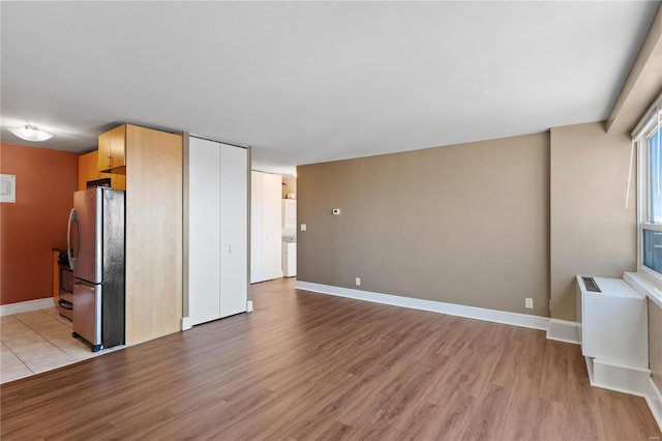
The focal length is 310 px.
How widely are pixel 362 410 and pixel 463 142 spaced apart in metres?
3.77

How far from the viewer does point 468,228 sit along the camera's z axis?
15.0ft

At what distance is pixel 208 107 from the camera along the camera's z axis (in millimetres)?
3135

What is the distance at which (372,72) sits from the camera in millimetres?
2395

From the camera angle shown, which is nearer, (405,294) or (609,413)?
(609,413)

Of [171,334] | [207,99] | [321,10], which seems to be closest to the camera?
[321,10]

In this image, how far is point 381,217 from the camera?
5.44m

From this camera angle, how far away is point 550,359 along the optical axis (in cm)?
316

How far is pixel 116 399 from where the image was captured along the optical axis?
2.46 meters

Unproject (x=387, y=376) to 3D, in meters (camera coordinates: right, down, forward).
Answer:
(0.51, 1.41, 2.83)

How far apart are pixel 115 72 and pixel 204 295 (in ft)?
9.36

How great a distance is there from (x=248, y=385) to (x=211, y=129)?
2.95 metres

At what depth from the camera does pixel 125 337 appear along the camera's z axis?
138 inches

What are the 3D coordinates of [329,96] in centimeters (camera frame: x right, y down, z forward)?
(-1, -113, 286)

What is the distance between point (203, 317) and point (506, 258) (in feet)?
13.8

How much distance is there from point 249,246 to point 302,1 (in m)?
3.79

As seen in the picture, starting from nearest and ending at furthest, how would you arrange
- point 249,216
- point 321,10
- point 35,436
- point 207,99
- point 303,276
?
1. point 321,10
2. point 35,436
3. point 207,99
4. point 249,216
5. point 303,276

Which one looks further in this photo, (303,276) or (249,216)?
(303,276)

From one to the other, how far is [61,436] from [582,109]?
5085 mm

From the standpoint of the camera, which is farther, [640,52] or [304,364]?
[304,364]

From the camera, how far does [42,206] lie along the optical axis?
5.02 m

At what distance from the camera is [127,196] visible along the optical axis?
3521 millimetres

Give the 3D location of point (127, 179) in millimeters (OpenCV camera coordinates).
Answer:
(-2280, -458, 3521)
